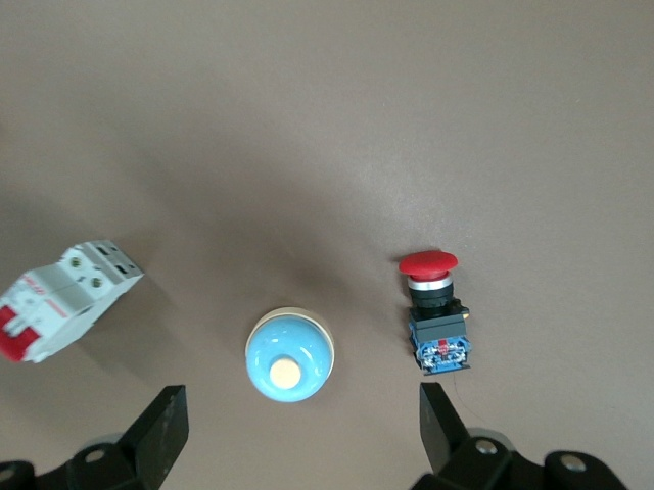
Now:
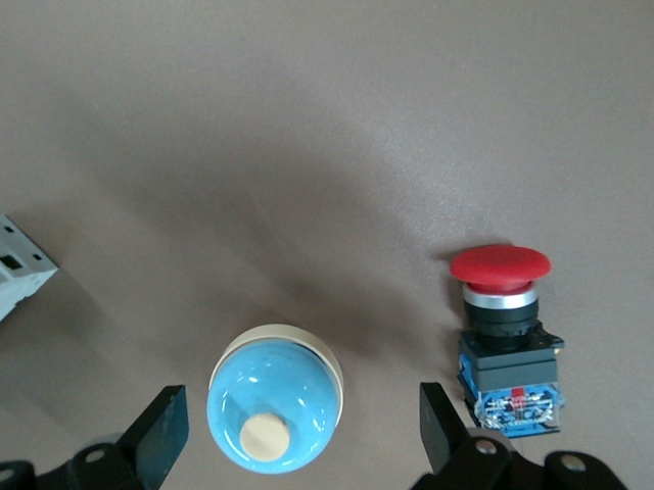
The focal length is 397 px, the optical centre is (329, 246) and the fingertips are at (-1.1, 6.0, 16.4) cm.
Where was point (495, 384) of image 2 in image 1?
[428, 337]
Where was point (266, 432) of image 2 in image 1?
[285, 370]
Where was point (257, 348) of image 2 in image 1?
[277, 321]
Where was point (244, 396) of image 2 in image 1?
[270, 350]
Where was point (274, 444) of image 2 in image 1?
[291, 377]
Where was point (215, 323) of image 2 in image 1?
[248, 307]
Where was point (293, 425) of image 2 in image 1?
[302, 366]
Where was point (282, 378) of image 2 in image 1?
[294, 339]
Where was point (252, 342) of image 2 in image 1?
[274, 318]
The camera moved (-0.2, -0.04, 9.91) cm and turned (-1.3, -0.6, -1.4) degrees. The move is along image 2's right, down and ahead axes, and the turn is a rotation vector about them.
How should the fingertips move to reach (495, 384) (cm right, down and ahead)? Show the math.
Same point in image 1: (428, 337)
Lens distortion: small
With the camera's turn undone = (428, 337) rotated by (1.3, 0.6, 1.4) degrees = (430, 330)
Shift in x = 430 - 495 = -65 px
Pixels from centre = 430 - 329 = 101 px
Depth = (focal length * move right - pixels from centre * move ahead) / shift = (397 * (-0.2) - 101 * 9.91) / (-65) = (-79.4 - 1000.91) / (-65) = -1080.31 / (-65) = 16.6 cm
Right of the camera = (x - centre x) * depth / focal length = (495 - 329) * 16.6 / 397 = 6.9 cm
Down from the camera = (y - centre y) * depth / focal length = (384 - 246) * 16.6 / 397 = 5.8 cm
Offset = (right, down, depth) - fingertips = (6.9, 5.8, 16.6) - (-1.1, 6.0, 16.4) = (8.0, -0.2, 0.2) cm
Between the fingers? no
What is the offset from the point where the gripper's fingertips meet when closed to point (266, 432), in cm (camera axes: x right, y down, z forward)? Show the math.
Same point in image 1: (285, 370)
Lens distortion: small
With the camera's turn undone = (285, 370) rotated by (1.3, 0.6, 1.4) degrees = (287, 359)
Shift in y = 359 - 432 = -73 px
Pixels from centre = 359 - 246 = 113 px
Depth = (focal length * move down - pixels from centre * move ahead) / shift = (397 * (-0.04) - 113 * 9.91) / (-73) = (-15.88 - 1119.83) / (-73) = -1135.71 / (-73) = 15.6 cm
Right of the camera = (x - centre x) * depth / focal length = (266 - 329) * 15.6 / 397 = -2.5 cm
Down from the camera = (y - centre y) * depth / focal length = (432 - 246) * 15.6 / 397 = 7.3 cm
Offset = (right, down, depth) - fingertips = (-2.5, 7.3, 15.6) - (-1.1, 6.0, 16.4) = (-1.4, 1.3, -0.8) cm
Between the fingers? maybe
